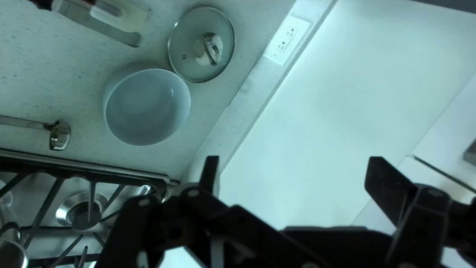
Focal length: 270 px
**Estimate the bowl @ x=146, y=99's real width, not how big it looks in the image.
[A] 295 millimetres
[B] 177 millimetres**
B

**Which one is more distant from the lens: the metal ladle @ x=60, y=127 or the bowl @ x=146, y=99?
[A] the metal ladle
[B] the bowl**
B

